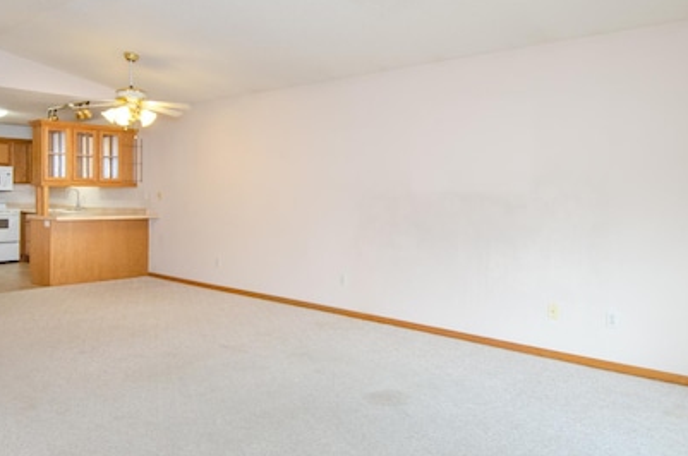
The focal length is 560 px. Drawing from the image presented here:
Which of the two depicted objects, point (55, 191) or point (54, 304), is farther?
point (55, 191)

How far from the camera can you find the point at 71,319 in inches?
205

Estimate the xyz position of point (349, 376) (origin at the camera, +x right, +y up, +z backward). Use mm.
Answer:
(19, -1001, -3931)

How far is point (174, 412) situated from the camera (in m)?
3.16

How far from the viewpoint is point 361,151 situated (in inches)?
222

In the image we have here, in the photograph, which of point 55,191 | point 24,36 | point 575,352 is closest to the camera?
point 575,352

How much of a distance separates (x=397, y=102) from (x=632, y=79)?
6.33 ft

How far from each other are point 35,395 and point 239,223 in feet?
12.0

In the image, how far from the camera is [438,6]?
3998 mm

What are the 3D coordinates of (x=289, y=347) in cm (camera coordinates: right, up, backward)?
(-46, -96, -460)

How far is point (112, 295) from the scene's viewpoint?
6.46 metres

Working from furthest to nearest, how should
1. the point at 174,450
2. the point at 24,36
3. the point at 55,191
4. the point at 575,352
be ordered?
the point at 55,191 → the point at 24,36 → the point at 575,352 → the point at 174,450

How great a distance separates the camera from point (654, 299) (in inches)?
165

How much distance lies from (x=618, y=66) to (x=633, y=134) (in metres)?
0.51

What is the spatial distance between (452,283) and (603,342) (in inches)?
47.8

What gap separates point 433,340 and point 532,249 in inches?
44.2

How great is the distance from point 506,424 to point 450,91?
286cm

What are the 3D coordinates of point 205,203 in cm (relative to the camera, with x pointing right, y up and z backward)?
(-181, 33, -712)

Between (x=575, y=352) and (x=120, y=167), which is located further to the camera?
(x=120, y=167)

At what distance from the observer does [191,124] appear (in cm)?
722

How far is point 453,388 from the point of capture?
12.4 ft

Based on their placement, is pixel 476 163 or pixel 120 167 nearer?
pixel 476 163

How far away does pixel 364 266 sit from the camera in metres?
5.67
